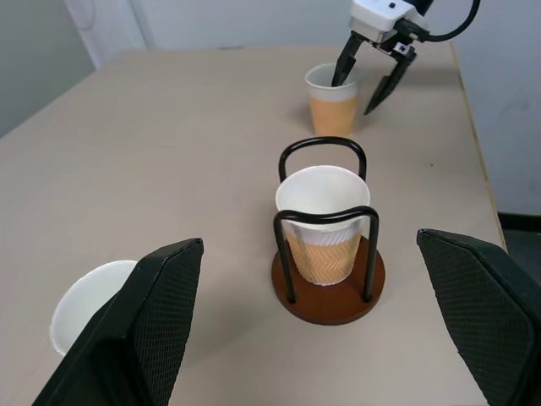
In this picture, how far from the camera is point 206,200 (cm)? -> Roughly 38.9 centimeters.
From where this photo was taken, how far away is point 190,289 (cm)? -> Close to 9.2 centimeters.
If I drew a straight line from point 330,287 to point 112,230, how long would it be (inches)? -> I get 9.8 inches.
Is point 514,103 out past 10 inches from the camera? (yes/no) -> Yes
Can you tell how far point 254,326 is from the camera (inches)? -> I'd estimate 11.1 inches.
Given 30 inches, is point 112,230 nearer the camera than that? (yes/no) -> Yes
